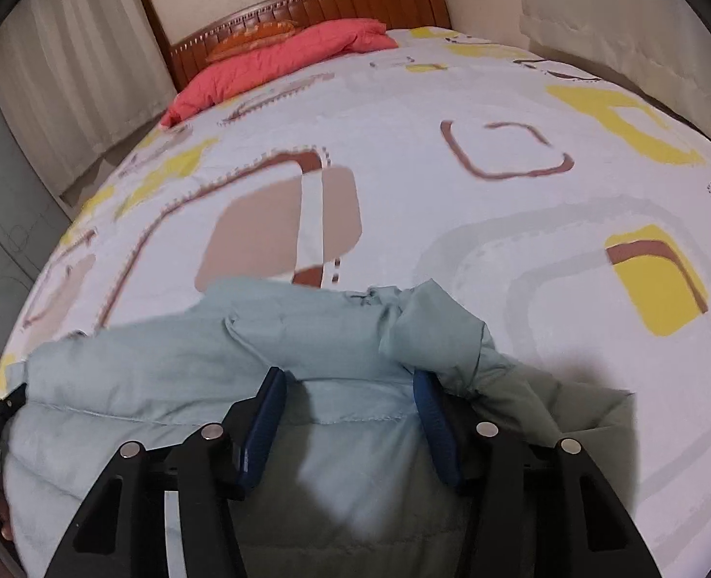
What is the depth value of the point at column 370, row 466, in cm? 10.3cm
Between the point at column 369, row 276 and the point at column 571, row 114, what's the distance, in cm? 35.3cm
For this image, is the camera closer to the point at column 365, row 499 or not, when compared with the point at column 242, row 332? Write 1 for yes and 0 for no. 1
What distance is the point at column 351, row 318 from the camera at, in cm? 12.8cm
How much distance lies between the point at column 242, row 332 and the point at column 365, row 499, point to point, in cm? 9.3cm
